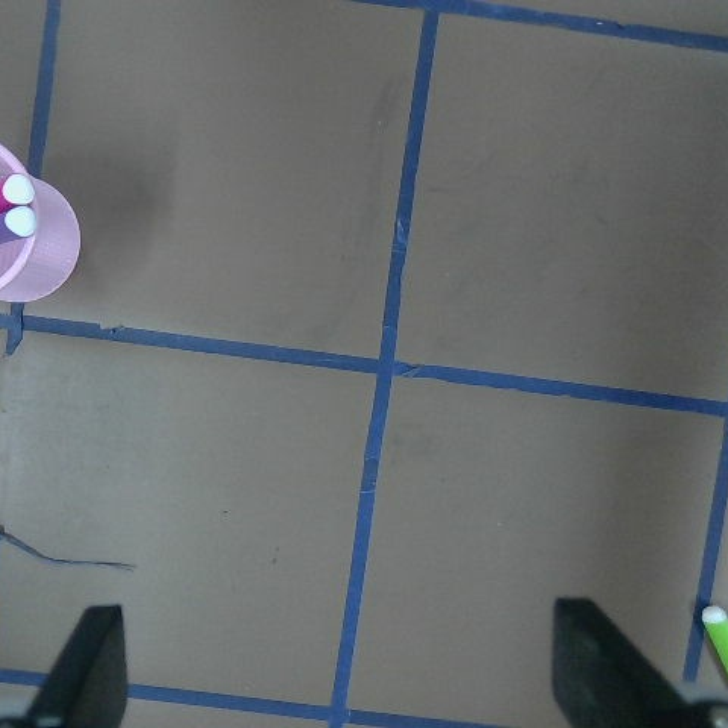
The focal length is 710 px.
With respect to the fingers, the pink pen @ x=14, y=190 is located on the left.
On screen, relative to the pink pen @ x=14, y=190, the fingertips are lower.
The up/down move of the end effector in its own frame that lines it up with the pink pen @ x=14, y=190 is 12 cm up.
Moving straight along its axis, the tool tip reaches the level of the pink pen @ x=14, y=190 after 21 cm.
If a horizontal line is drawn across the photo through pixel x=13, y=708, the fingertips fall above it.
